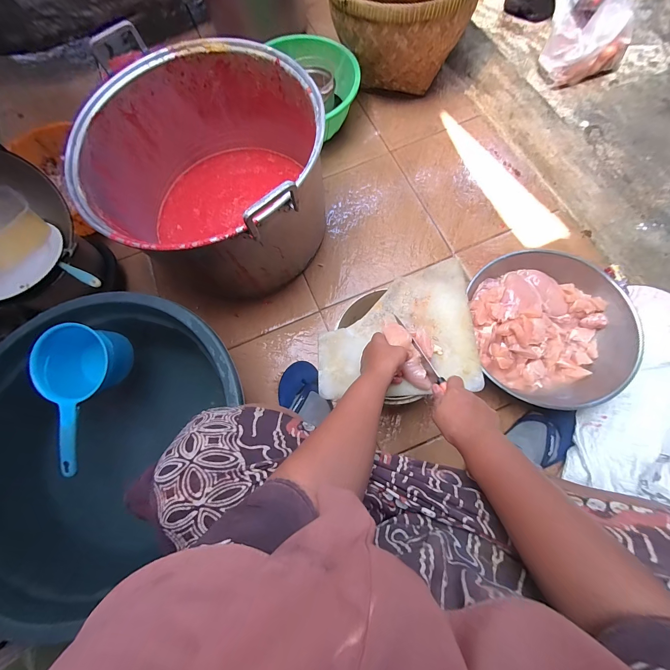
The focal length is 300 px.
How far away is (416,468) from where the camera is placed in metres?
0.388

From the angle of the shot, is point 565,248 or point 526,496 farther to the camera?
point 565,248

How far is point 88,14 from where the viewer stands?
997mm

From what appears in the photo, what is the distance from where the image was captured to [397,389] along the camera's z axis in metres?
0.530

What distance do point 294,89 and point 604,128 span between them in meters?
0.999

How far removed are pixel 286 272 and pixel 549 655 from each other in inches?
28.98

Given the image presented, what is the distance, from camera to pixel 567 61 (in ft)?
3.156

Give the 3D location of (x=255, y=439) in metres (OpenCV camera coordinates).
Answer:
(-0.084, 0.111, 0.321)

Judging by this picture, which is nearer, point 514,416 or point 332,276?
point 514,416

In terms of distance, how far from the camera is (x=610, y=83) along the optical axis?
100.6 centimetres

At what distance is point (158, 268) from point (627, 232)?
1.224 m

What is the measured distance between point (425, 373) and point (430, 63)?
934mm

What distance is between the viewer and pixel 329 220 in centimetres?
86.7

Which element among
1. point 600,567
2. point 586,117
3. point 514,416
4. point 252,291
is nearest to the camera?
point 600,567

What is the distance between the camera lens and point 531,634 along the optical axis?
0.170m

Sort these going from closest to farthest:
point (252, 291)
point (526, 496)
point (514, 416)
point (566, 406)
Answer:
1. point (526, 496)
2. point (566, 406)
3. point (514, 416)
4. point (252, 291)

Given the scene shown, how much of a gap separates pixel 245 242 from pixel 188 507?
1.505 ft

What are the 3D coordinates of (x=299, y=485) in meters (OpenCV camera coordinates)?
(-0.032, 0.135, 0.273)

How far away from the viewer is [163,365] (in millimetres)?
772

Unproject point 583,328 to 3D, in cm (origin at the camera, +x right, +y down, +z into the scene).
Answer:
(57.5, -1.5, 70.2)

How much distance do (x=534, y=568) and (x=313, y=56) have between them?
4.117 ft

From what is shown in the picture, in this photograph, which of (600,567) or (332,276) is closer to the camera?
(600,567)

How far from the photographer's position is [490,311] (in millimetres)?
706
